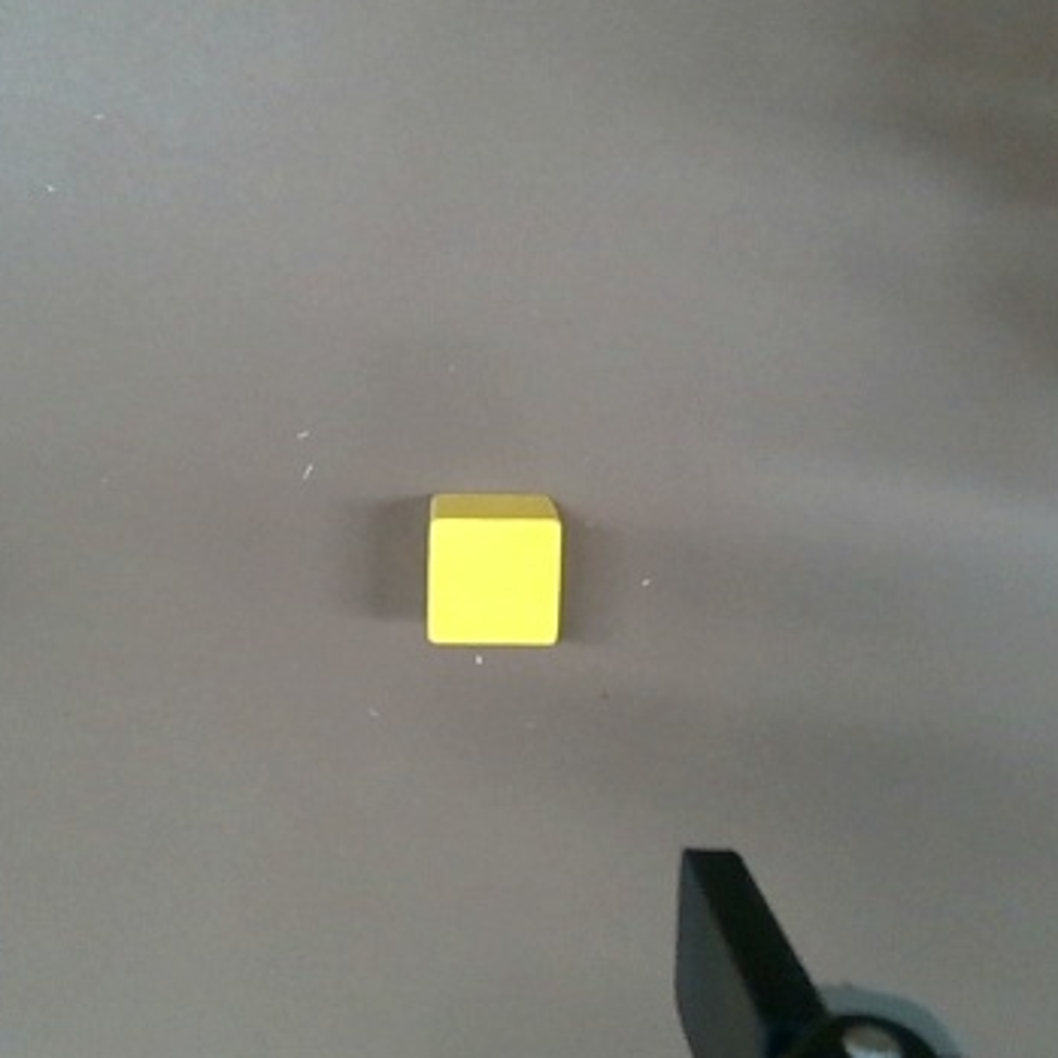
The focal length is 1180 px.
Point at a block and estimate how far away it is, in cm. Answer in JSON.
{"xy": [492, 544], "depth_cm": 44.3}
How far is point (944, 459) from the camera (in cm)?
48.3
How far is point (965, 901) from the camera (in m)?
0.514
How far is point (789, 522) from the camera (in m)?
0.489
